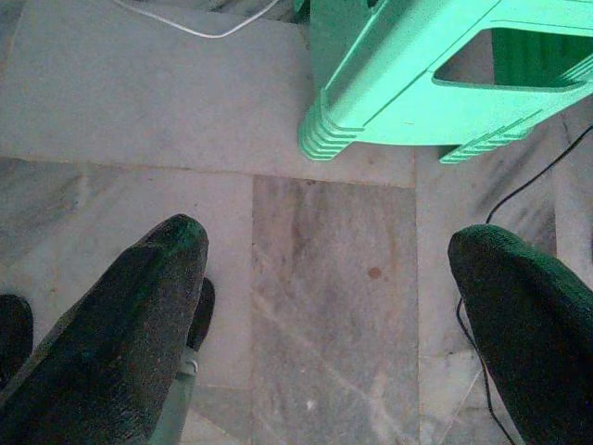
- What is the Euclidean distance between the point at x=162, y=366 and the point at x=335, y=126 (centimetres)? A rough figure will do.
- About 47 cm.
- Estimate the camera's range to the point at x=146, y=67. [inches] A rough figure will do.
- Its depth is about 26 in.
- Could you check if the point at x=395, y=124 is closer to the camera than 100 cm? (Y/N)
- Y
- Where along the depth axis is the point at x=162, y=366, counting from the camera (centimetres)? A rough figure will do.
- Somewhere near 7 cm.
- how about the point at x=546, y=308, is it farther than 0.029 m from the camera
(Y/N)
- Y
